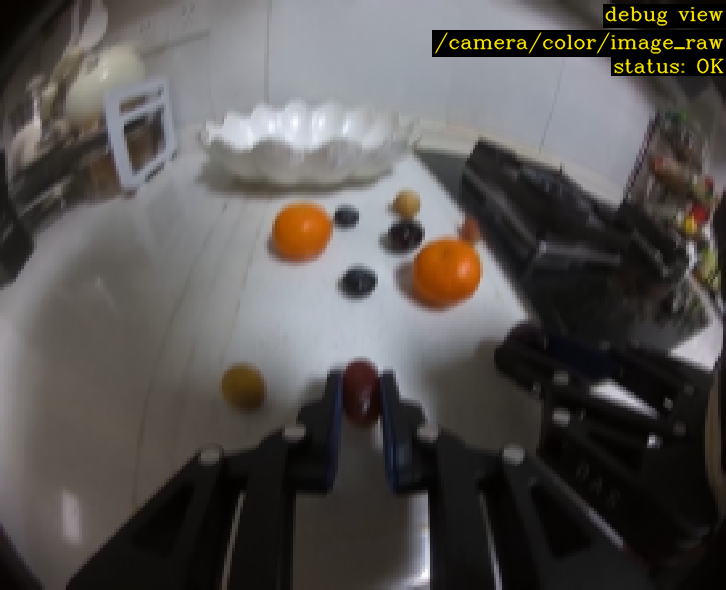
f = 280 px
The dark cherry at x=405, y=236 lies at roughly 207 millimeters from the camera.
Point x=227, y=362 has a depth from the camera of 144 millimeters.
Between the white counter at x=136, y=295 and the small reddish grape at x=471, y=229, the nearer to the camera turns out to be the white counter.
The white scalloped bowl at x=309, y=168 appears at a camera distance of 235 millimeters.
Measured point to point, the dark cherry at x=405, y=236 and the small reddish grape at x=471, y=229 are 77 millimeters apart.
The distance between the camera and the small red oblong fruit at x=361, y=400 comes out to 112 millimeters.
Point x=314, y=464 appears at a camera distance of 65 millimeters.
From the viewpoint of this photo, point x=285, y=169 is 231 millimeters away.
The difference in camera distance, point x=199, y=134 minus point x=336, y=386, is 123 millimeters.
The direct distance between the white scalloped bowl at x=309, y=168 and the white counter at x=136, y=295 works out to 189 millimeters.
